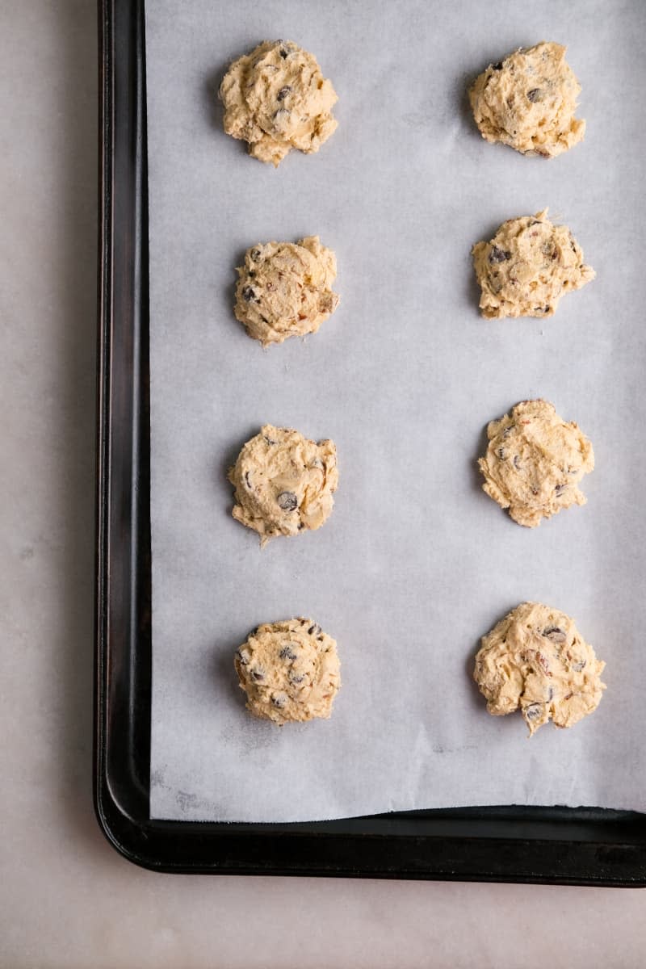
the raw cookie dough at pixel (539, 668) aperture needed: 2.0 inches.
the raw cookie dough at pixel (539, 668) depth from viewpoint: 15.2 inches.
